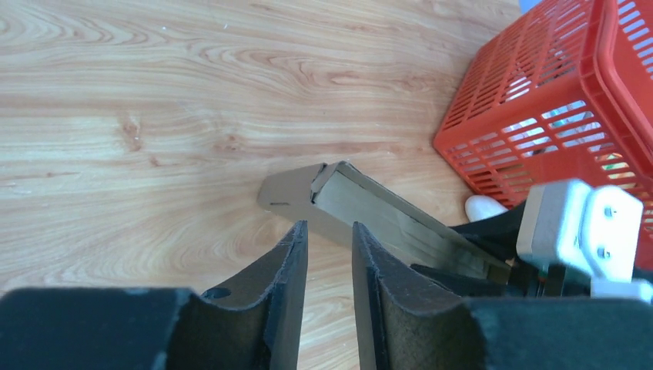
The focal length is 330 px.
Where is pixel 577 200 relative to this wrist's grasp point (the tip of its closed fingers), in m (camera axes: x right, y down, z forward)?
(0.113, -0.012, 0.001)

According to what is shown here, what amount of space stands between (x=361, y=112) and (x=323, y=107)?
59 mm

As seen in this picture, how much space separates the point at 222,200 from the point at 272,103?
0.126 metres

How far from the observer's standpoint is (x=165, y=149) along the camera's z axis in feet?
1.027

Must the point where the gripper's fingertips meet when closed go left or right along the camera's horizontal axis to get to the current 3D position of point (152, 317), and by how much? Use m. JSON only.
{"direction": "left", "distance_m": 0.016}

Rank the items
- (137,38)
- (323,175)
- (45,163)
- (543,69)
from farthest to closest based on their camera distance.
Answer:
1. (543,69)
2. (137,38)
3. (45,163)
4. (323,175)

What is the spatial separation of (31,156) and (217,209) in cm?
15.0

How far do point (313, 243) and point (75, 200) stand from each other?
0.223 meters

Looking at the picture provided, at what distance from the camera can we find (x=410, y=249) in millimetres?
272

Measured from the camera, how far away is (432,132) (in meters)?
0.513

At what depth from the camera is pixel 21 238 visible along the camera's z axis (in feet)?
0.820

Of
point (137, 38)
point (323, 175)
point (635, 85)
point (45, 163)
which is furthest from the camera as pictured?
point (635, 85)

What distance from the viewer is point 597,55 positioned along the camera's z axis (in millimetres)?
289

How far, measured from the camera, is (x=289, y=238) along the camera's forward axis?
0.120 meters

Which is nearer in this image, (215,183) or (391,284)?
(391,284)

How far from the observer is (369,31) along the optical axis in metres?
0.481

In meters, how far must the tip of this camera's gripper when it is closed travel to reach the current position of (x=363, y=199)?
0.103

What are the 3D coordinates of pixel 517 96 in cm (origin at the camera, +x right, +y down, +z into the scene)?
(21.0, -10.4, 37.6)

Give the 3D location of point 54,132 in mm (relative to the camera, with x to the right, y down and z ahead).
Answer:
(-229, -45, 271)

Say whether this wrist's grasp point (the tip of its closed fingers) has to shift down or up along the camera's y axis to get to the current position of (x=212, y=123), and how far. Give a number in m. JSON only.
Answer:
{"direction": "up", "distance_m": 0.083}

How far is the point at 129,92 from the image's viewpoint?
30.5 cm

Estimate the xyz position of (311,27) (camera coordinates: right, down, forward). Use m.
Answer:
(-0.027, -0.208, 0.428)

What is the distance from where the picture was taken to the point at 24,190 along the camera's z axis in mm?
255

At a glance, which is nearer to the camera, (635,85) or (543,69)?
(543,69)

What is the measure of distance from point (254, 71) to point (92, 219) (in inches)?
8.58

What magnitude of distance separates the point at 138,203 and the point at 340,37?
12.81 inches

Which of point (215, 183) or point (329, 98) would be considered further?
point (329, 98)
